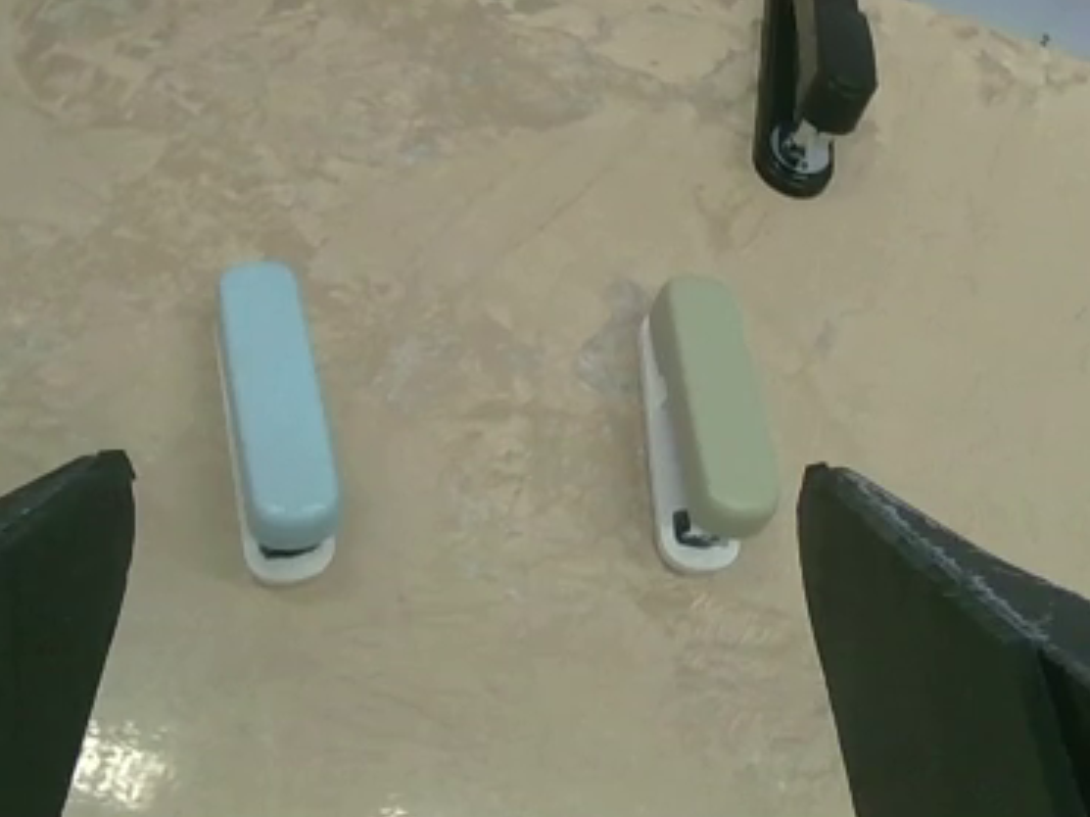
the pale blue stapler near 277,421_width:
0.030 metres
the pale blue stapler near 277,421 measured length:
0.106 metres
the black stapler near 815,63 or the grey-green stapler near 712,415 in front:
The grey-green stapler
the pale blue stapler near 277,421 distance from viewpoint:
0.353 metres
